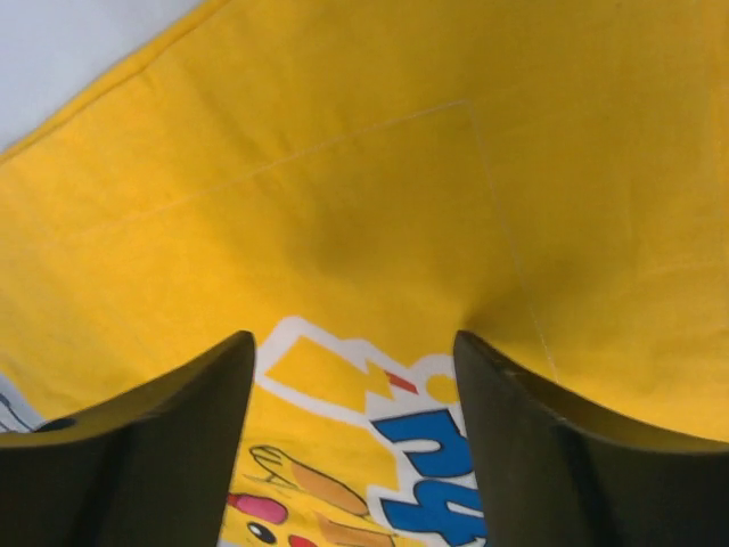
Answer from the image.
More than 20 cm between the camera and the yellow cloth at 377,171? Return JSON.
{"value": false}
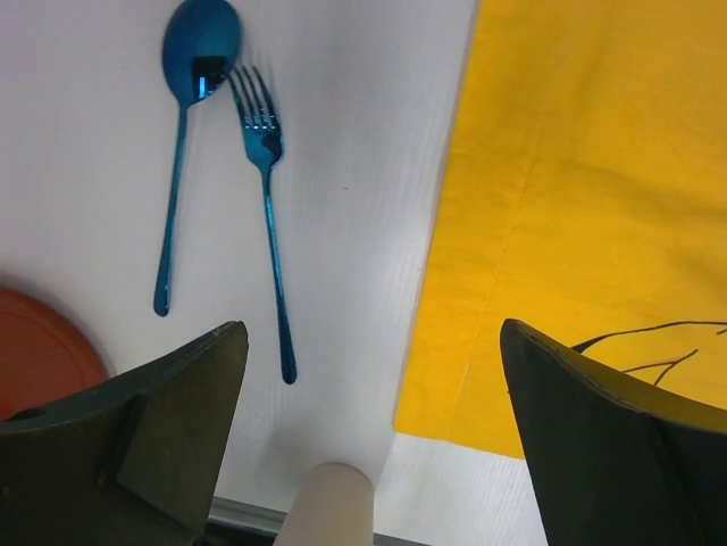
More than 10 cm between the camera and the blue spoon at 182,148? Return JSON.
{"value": true}
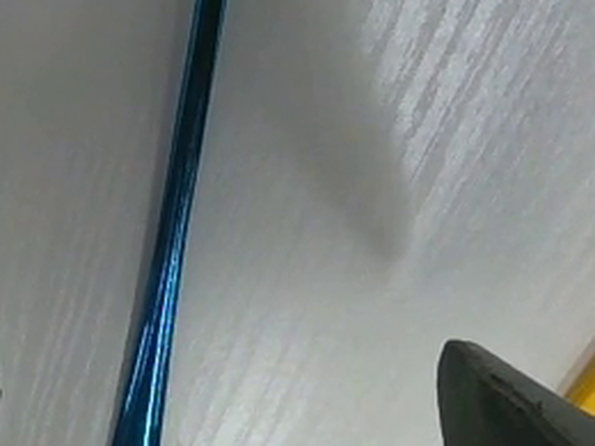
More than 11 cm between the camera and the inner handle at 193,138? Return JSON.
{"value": true}
